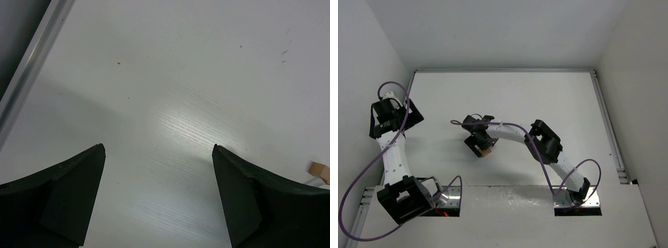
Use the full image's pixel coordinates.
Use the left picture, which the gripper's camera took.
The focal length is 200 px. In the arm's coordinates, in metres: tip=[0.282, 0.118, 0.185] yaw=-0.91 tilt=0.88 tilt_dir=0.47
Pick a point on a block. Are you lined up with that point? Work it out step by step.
Block: at (319, 169)
Spot straight below the gripper: (136, 135)
Offset right in the image ≈ 0.355 m
Offset up in the image ≈ -0.075 m
Image right, in the arm's axes = (cos(yaw), sin(yaw)) = (cos(-0.91), sin(-0.91)) = (0.614, -0.790)
Image up, in the arm's axes = (-sin(yaw), cos(yaw)) = (0.790, 0.614)
Move = offset right × image right + offset up × image up = 0.355 × (0.614, -0.790) + (-0.075) × (0.790, 0.614) = (0.159, -0.326) m
New position = tip + move = (0.282, 0.118) + (0.159, -0.326) = (0.441, -0.208) m
Length of the move = √(0.159² + (-0.326)²) = 0.363 m
Lined up (within 0.02 m)? 0.363 ≥ 0.02, so no
